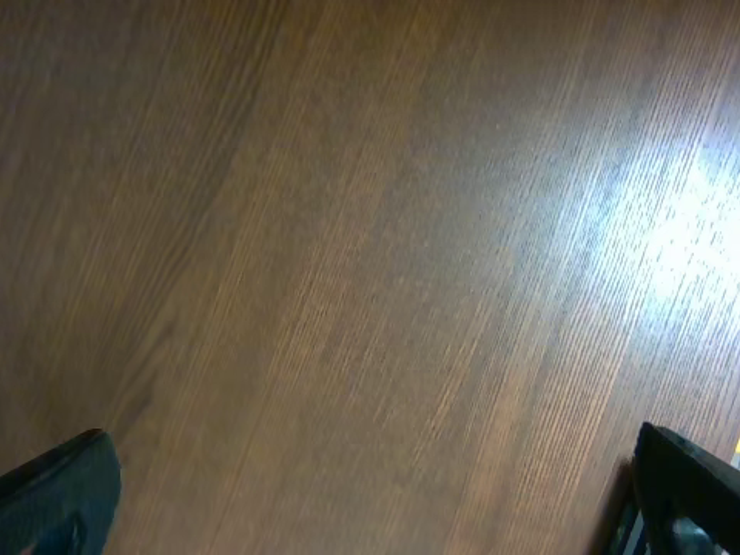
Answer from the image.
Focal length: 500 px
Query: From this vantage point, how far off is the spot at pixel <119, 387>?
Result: The camera sees the spot at pixel <119, 387> at a depth of 33.0 cm.
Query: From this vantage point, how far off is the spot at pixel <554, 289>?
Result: The camera sees the spot at pixel <554, 289> at a depth of 33.5 cm.
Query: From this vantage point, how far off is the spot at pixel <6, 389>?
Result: The camera sees the spot at pixel <6, 389> at a depth of 32.9 cm.
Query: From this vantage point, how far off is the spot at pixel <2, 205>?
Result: The camera sees the spot at pixel <2, 205> at a depth of 32.7 cm.
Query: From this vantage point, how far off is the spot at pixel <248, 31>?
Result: The camera sees the spot at pixel <248, 31> at a depth of 32.8 cm.
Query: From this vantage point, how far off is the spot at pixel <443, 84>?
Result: The camera sees the spot at pixel <443, 84> at a depth of 33.1 cm.
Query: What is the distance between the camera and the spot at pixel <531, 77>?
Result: The distance from the camera to the spot at pixel <531, 77> is 33.3 cm.
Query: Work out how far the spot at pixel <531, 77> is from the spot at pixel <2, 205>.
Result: The distance of the spot at pixel <531, 77> from the spot at pixel <2, 205> is about 36.4 cm.
